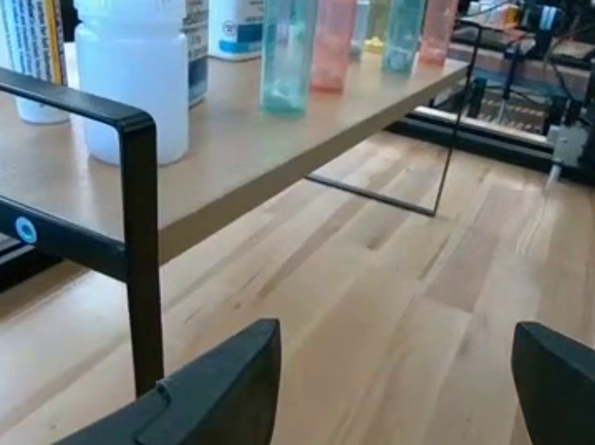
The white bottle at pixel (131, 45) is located 12.1 cm from the end effector's fingertips.
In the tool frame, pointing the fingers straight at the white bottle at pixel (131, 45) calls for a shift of 7.7 cm left and 6.0 cm up.
